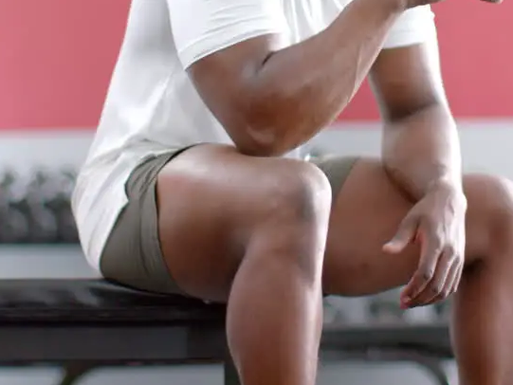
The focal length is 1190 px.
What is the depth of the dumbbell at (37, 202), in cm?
338.9
